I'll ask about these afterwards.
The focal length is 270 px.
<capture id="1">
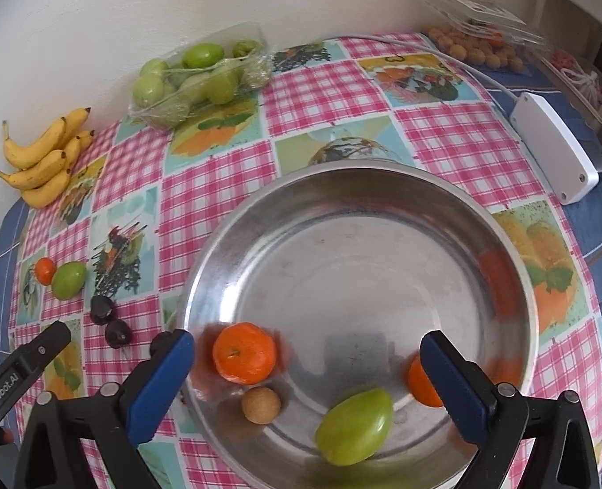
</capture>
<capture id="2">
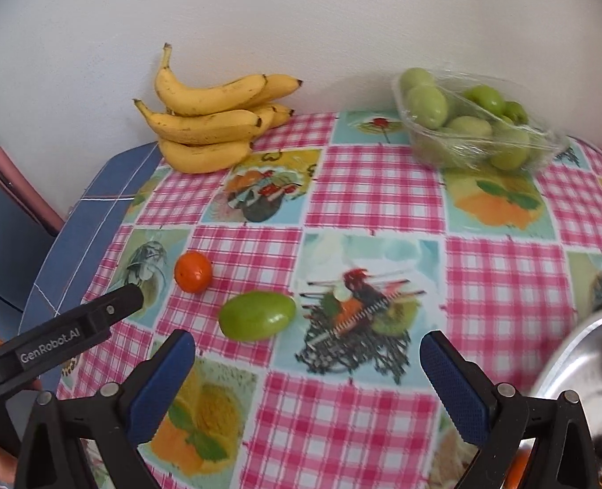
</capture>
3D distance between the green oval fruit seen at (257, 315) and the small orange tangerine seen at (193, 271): 0.079 metres.
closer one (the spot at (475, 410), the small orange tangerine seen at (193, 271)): The spot at (475, 410).
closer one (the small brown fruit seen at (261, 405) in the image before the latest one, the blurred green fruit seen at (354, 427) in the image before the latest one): The blurred green fruit.
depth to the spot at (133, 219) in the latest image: 0.339 metres.
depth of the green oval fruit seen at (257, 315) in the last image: 0.181 metres.
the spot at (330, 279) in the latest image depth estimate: 0.213 metres.
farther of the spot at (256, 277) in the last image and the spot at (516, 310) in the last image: The spot at (256, 277) in the last image.
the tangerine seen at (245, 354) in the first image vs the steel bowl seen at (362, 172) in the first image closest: The tangerine.
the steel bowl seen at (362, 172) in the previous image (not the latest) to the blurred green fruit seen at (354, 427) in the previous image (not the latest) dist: 0.162 metres.
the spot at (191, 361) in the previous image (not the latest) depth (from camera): 0.099 metres.
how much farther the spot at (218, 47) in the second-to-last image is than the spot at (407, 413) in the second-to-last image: 0.124 metres.
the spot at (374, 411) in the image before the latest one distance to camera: 0.126 metres.
